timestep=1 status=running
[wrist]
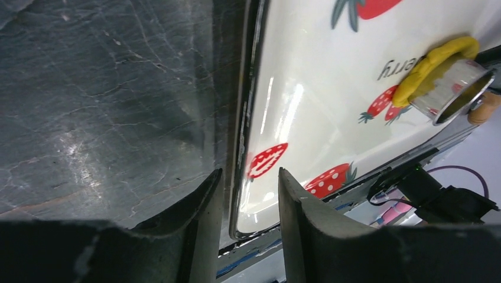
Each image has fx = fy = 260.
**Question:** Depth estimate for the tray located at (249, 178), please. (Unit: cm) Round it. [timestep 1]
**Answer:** about 19 centimeters

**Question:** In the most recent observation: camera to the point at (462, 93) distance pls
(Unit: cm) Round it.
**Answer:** about 20 centimeters

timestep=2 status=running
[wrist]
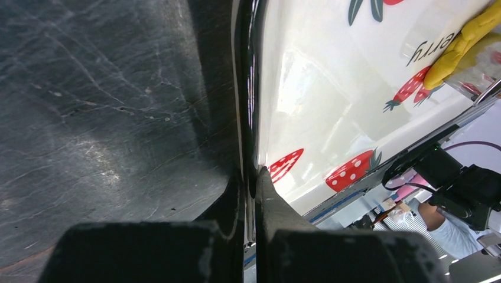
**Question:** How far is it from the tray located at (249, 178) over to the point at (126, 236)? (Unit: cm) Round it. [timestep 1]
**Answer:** about 15 centimeters

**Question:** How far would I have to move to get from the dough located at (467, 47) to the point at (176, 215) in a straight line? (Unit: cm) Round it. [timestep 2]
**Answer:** about 23 centimeters

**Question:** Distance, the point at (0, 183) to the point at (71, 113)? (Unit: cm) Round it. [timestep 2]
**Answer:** about 3 centimeters

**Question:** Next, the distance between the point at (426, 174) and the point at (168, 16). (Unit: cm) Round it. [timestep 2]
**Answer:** about 53 centimeters

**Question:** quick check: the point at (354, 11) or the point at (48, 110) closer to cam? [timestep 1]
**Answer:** the point at (48, 110)

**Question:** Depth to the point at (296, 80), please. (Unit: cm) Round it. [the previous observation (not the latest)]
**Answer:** about 14 centimeters

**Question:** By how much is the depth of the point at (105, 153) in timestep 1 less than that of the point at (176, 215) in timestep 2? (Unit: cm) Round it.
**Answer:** 3 centimeters

